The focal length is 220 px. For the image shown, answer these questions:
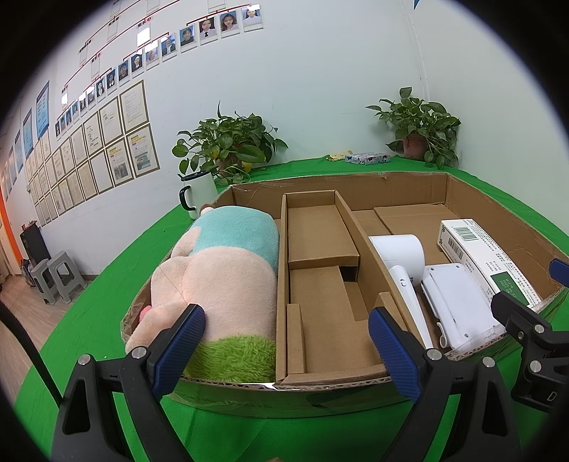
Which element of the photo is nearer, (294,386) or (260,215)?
(294,386)

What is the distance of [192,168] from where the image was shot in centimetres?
92.9

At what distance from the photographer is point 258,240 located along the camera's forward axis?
0.18 metres

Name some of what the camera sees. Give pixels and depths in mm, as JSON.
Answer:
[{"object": "tall cardboard insert", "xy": [320, 284], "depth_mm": 194}]

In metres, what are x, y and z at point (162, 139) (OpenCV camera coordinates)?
(-0.803, -0.682, 1.112)

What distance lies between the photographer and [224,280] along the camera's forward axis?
0.423 feet

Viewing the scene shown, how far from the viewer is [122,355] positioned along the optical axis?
0.570ft

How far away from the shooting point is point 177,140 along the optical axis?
1.11 m

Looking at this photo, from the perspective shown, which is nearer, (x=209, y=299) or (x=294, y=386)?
(x=294, y=386)

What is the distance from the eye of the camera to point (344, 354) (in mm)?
130

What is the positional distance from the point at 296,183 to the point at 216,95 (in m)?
1.04

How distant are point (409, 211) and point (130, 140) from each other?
5.488 feet

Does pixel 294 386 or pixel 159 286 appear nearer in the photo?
pixel 294 386

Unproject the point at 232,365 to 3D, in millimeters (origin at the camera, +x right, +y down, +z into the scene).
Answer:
(-28, 62, 99)

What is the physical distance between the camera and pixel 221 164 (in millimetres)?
876

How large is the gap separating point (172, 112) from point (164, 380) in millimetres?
1462

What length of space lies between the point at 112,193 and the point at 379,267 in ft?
6.32

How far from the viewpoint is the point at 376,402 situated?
0.346 feet
